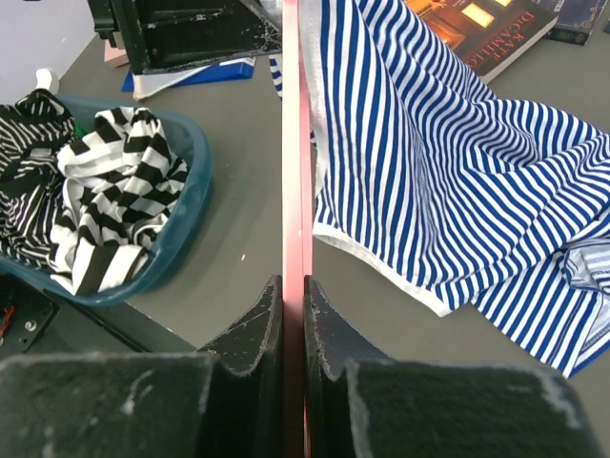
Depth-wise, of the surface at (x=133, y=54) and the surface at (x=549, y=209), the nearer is the surface at (x=133, y=54).
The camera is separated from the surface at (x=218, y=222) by 0.492 m.
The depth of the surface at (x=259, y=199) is 0.489 m.
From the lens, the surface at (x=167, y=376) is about 0.033 m away.
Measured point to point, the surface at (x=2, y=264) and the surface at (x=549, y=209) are 0.614 m apart.
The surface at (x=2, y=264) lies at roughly 0.448 m from the camera.
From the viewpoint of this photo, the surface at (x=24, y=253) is 0.447 m away.
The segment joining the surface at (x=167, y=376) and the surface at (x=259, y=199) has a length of 0.462 m.
